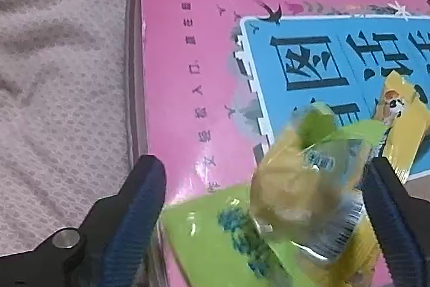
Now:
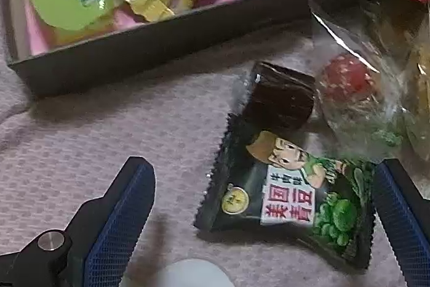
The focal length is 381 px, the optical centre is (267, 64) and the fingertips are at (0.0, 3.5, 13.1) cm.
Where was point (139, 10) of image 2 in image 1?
out of view
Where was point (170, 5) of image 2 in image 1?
[351, 282]
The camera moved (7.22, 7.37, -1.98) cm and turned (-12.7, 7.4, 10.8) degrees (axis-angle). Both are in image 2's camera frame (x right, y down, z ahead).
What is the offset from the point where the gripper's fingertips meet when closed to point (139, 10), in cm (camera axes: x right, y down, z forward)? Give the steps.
Match in image 1: out of view, so can't triangulate
Estimated depth ≈ 17.4 cm
Right of the camera ≈ -6.1 cm
Down from the camera ≈ -2.6 cm
Offset = (right, down, depth) - fingertips = (-6.1, -2.6, 17.4) - (0.0, 3.5, 13.1) = (-6.1, -6.1, 4.3) cm
If I closed now, would that point be between the fingertips? no
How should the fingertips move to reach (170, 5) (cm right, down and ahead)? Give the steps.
Match in image 1: (351, 282)
Lens distortion: too large to triangulate
Estimated depth ≈ 17.3 cm
Right of the camera = (x - centre x) * depth / focal length = (170 - 267) * 17.3 / 381 = -4.4 cm
Down from the camera = (y - centre y) * depth / focal length = (5 - 64) * 17.3 / 381 = -2.7 cm
Offset = (right, down, depth) - fingertips = (-4.4, -2.7, 17.3) - (0.0, 3.5, 13.1) = (-4.4, -6.2, 4.2) cm
If I closed now, would that point be between the fingertips? no
